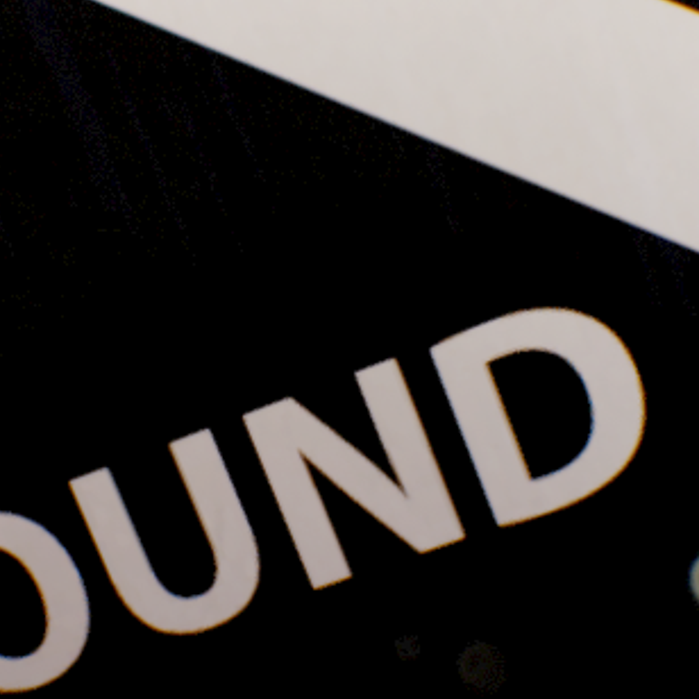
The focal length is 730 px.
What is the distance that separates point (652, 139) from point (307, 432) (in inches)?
22.1

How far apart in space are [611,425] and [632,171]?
32 cm

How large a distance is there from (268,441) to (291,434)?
0.10 ft

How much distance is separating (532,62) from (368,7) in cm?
21

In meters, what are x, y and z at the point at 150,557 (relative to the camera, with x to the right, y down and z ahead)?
(-0.28, 0.29, 0.99)

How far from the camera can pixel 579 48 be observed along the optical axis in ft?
2.97

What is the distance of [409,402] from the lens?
963 mm

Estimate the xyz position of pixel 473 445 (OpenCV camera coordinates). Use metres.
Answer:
(0.15, 0.13, 0.97)

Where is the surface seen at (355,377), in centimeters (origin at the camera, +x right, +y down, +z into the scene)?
(0, 4, 96)

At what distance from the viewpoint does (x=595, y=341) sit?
956 millimetres

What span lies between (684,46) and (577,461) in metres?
0.52

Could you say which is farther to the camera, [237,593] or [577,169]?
[237,593]

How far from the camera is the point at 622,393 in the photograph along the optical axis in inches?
38.0

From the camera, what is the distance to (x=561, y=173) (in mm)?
925

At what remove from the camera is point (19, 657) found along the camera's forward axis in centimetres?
101

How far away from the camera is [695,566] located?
100 centimetres

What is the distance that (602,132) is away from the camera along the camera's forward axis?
3.01ft

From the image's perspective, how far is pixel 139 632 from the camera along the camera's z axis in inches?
39.5

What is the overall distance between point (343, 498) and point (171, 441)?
0.80 feet

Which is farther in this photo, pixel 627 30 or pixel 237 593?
pixel 237 593
